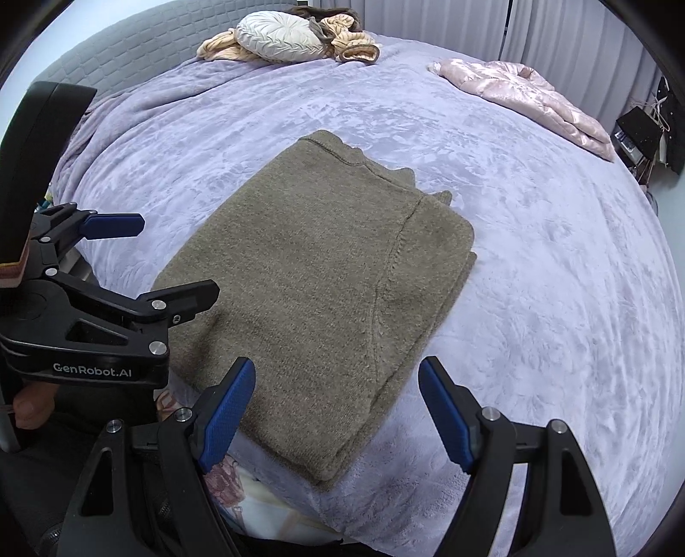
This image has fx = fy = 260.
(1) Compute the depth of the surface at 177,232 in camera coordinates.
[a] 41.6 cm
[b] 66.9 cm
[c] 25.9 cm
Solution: c
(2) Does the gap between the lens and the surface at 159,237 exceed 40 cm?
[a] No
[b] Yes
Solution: a
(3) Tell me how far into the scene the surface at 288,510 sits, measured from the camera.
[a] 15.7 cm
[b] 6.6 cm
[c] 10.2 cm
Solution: a
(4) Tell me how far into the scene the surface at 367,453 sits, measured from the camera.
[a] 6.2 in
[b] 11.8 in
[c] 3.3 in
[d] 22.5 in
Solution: a
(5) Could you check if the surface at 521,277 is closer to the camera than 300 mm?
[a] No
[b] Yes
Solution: b
